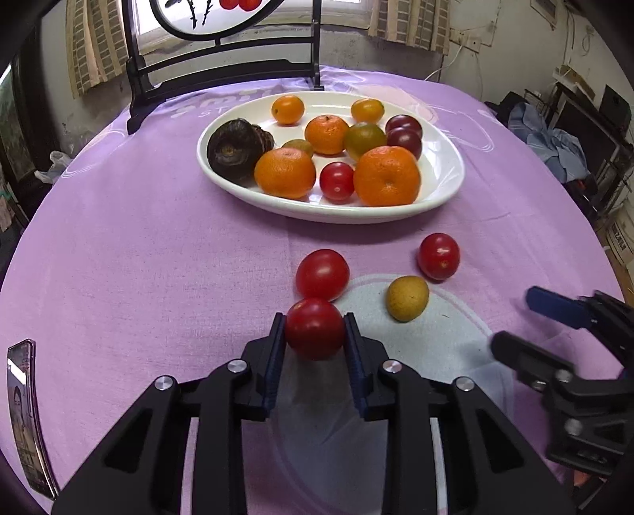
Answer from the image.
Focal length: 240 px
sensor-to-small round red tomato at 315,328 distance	4.1 in.
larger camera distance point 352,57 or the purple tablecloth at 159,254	Point 352,57.
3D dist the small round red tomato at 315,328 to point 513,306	6.4 in.
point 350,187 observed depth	6.5 in.
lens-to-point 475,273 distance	6.2 in.
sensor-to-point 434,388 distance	2.8 in.
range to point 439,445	3.6 in.
